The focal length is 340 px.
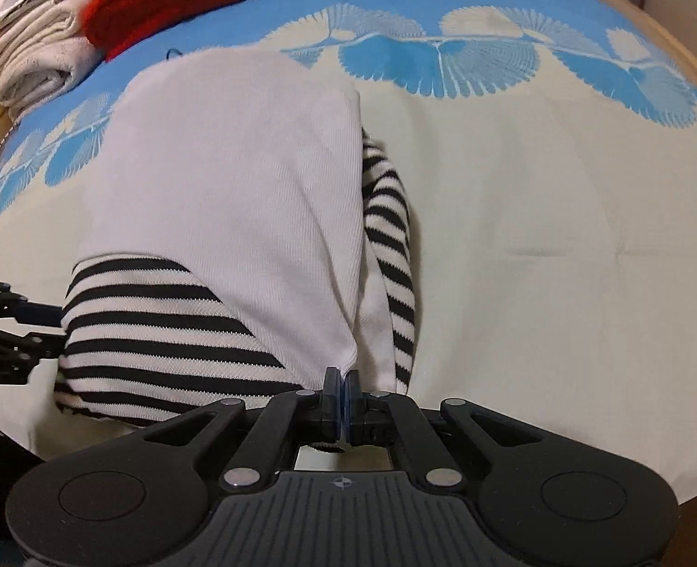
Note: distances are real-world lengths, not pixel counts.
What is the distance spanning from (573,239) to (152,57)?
88.1cm

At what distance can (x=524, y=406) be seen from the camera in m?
0.199

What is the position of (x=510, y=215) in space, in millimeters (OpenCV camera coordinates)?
(134, -57, 258)

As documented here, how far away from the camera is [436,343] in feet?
0.749

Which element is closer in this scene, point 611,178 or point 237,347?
point 237,347

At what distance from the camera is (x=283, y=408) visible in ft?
0.286

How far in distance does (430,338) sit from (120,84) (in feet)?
2.709

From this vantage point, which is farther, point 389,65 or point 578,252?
point 389,65

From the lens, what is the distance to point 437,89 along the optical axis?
335 millimetres

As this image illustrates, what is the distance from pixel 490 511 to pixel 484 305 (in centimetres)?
20.5

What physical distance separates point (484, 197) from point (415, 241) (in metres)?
0.075

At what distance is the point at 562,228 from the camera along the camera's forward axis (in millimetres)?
246

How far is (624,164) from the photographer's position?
25.9cm

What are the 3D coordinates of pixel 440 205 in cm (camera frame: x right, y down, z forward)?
(7.6, -6.5, 27.1)

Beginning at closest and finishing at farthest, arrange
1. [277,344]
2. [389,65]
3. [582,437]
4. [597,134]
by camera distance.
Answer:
[277,344], [582,437], [597,134], [389,65]

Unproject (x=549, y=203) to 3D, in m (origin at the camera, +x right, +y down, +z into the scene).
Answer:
(0.175, -0.071, 0.256)

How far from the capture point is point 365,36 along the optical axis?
41.2 cm

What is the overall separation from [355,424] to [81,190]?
54.0 cm

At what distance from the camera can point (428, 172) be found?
28.0 centimetres

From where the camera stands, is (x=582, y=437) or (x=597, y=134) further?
(x=597, y=134)

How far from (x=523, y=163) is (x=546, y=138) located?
0.174 feet

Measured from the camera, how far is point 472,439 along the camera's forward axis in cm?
6.9

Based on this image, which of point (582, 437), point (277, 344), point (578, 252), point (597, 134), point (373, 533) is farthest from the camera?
point (597, 134)
